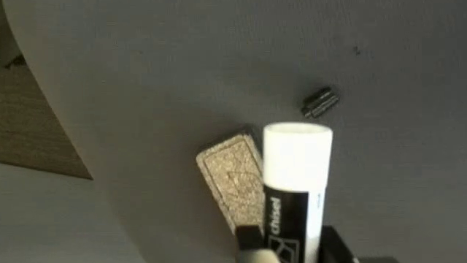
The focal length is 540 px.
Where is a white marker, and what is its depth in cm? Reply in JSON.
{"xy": [296, 141], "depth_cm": 13.9}
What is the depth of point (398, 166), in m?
0.441
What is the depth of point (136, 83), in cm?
44.6
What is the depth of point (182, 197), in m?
0.481
